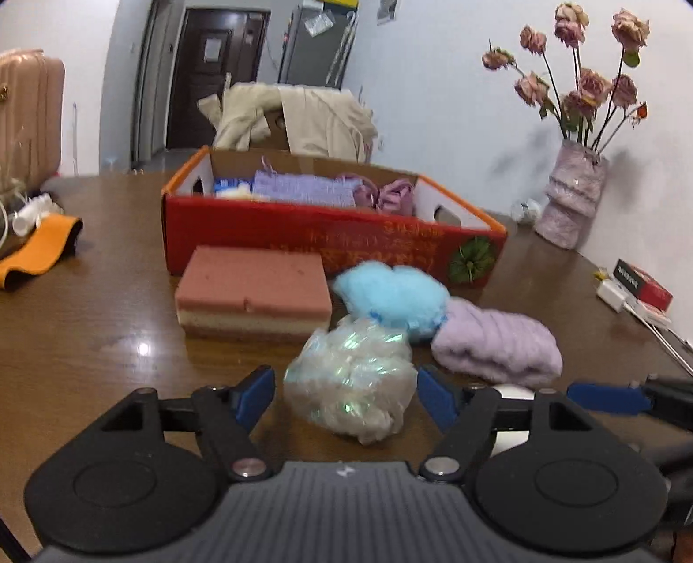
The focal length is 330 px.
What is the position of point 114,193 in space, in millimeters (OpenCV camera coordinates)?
(-347, -133, 390)

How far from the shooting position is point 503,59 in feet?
1.937

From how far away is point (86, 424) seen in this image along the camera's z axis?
0.399ft

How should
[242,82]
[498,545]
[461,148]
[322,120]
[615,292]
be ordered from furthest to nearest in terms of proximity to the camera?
[242,82], [461,148], [322,120], [615,292], [498,545]

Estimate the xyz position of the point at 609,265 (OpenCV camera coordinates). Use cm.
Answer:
(60.8, -4.1, 58.3)

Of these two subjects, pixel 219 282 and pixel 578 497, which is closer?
pixel 578 497

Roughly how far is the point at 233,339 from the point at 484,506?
0.190 metres

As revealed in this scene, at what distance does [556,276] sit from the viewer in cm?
46.2

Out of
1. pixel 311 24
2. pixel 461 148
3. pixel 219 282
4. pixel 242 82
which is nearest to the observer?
pixel 219 282

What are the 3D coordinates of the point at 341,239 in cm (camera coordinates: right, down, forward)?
(-0.4, -3.5, 27.3)

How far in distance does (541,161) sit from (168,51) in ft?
14.594

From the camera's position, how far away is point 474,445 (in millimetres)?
65

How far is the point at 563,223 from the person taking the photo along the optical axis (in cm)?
61.8

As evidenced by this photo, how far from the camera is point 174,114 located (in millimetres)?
3705

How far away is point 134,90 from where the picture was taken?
233.8cm

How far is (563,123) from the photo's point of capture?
551mm

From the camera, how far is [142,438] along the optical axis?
0.201ft

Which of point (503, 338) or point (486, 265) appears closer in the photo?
point (503, 338)

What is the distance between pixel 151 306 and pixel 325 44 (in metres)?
3.010

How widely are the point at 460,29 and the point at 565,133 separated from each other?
879 millimetres

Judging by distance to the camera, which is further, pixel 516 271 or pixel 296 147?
pixel 296 147

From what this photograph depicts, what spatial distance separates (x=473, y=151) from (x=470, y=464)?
3.979 feet

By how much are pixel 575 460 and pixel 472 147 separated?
1220 mm
